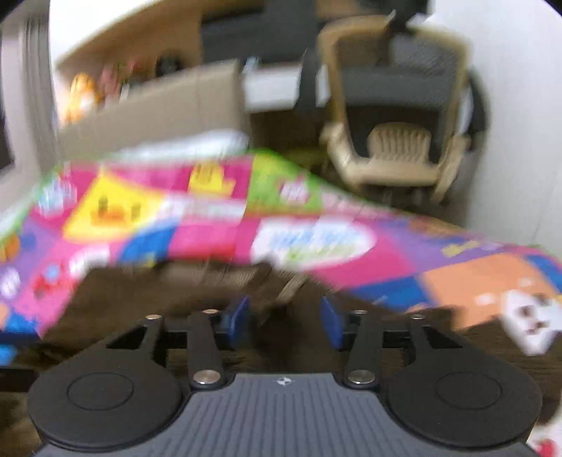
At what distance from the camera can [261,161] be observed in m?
0.742

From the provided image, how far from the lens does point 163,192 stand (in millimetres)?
555

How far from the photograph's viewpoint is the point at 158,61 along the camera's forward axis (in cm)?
132.0

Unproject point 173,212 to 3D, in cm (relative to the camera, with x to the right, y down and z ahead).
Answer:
(-19.2, -4.6, 42.5)

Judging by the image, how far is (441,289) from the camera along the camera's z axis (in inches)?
8.54

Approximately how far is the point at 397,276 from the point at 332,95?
670 mm

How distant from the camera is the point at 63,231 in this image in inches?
14.66

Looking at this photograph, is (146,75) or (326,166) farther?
(146,75)

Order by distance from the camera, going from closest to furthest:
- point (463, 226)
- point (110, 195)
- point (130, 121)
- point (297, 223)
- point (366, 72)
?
1. point (297, 223)
2. point (110, 195)
3. point (366, 72)
4. point (463, 226)
5. point (130, 121)

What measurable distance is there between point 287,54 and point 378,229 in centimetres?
131.4

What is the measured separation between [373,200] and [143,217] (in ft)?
2.169

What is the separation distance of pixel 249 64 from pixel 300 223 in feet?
3.938

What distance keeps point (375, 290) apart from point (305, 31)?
1477 mm

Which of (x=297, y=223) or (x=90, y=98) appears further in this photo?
(x=90, y=98)

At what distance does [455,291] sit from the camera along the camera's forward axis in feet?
0.690

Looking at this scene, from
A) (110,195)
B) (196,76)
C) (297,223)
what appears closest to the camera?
(297,223)

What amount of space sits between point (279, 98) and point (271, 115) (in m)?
0.233

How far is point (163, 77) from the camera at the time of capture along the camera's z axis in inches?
53.67

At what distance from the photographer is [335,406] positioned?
4.8cm

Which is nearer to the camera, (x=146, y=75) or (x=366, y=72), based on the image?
(x=366, y=72)

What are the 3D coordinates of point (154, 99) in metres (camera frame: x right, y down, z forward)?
(-0.639, -0.688, 1.043)

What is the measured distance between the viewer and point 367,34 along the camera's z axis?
0.513m

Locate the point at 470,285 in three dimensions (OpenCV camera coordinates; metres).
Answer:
(0.187, 0.046, 0.213)
